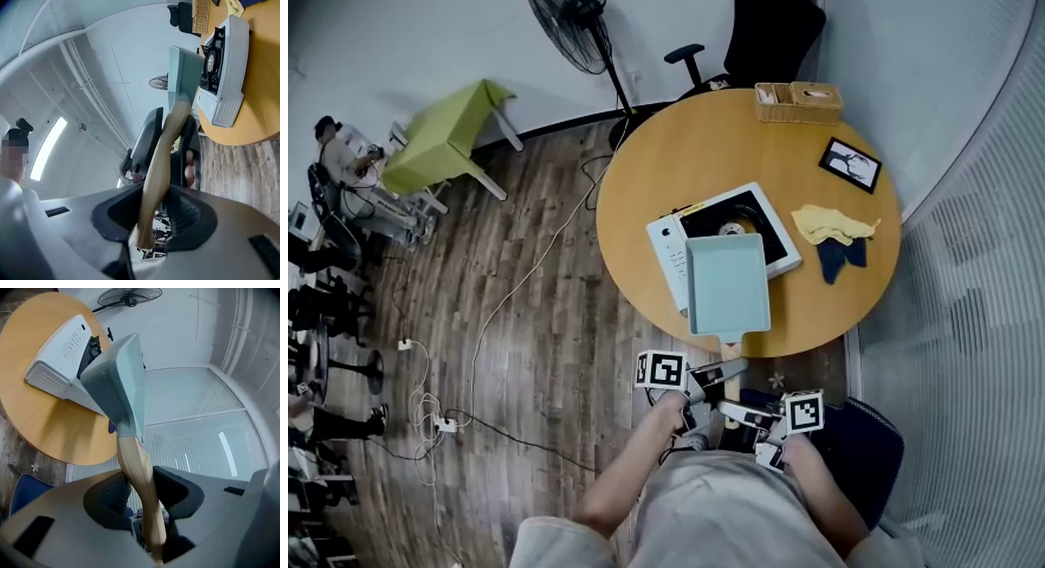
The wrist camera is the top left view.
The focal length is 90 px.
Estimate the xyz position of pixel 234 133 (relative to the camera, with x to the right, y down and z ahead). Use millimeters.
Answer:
(290, -21, 181)

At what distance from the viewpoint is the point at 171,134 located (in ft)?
0.300

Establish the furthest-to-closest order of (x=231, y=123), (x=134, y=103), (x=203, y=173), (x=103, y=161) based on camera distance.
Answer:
(x=103, y=161), (x=134, y=103), (x=203, y=173), (x=231, y=123)

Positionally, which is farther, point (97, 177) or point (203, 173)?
point (97, 177)

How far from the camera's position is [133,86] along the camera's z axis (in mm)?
2017

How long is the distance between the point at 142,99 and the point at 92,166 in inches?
119.05

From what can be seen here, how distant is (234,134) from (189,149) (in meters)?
0.238

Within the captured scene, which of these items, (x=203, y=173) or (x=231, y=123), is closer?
(x=231, y=123)

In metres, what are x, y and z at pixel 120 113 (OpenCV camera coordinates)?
(-0.684, -0.929, 3.063)

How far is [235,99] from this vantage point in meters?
0.143

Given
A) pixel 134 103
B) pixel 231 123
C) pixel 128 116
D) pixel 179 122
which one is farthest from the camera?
pixel 128 116

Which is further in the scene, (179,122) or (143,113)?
(143,113)

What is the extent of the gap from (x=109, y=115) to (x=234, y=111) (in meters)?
2.889

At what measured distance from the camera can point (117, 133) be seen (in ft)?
11.748

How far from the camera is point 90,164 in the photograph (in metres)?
3.247

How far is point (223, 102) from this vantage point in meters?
0.165

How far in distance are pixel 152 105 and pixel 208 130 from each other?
2146mm

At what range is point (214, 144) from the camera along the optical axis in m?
1.396

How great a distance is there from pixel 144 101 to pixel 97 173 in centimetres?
331.2

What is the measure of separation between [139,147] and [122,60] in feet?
7.268

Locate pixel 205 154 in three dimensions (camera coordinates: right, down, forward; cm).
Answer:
(162.0, 39.4, 184.7)

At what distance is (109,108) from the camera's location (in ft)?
9.838

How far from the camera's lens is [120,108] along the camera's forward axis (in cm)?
286.7
